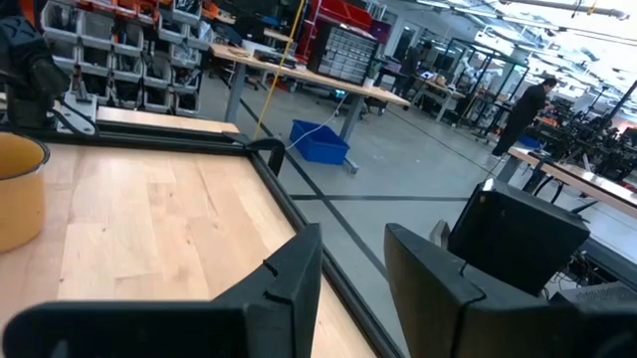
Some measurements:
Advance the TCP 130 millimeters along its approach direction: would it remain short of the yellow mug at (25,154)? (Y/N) Y
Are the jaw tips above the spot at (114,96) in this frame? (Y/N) N
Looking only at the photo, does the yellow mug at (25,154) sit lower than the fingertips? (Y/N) N
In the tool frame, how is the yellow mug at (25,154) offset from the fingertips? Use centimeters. left 33.8, then down 4.1, then forward 24.5
